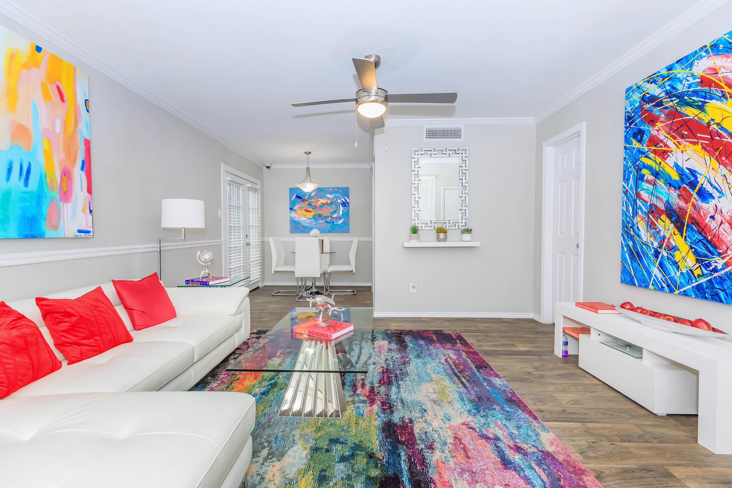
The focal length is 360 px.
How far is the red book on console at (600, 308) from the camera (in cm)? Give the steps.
Endpoints: (578, 307), (619, 307)
Actual span ≈ 32.0 cm
Apparent span = 619 - 578 = 41 px
Depth = focal length · actual span / apparent span = 360 · 32.0 / 41 = 281.0 cm
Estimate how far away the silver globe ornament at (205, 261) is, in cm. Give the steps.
Endpoints: (204, 250), (202, 277)
Actual span ≈ 27.8 cm
Apparent span = √((204 - 202)² + (277 - 250)²) = 27 px
Depth = focal length · actual span / apparent span = 360 · 27.8 / 27 = 370.7 cm
